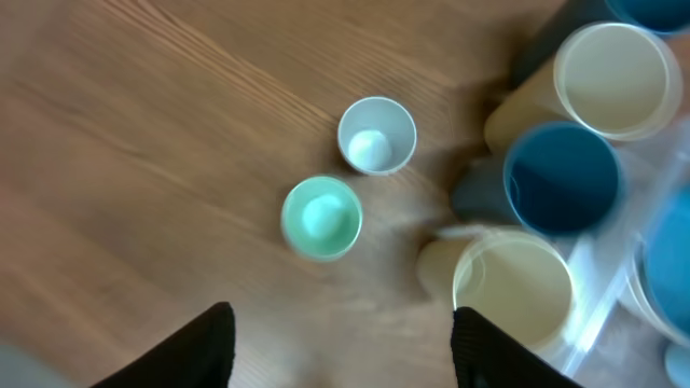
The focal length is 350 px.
**Question:** Compute the distance from the fingertips to the mint cup at x=321, y=216. Give it in cm. Tell me briefly.
**Answer:** It measures 32.5 cm.

**Question:** Suppose you drive the end effector forward by 10 cm. Would you still come up short of the big blue cup at x=547, y=186?
**Answer:** yes

**Question:** Operator check: the big blue cup at x=547, y=186 left or right of TCP? Tell me briefly.
**Answer:** For the big blue cup at x=547, y=186, it's right.

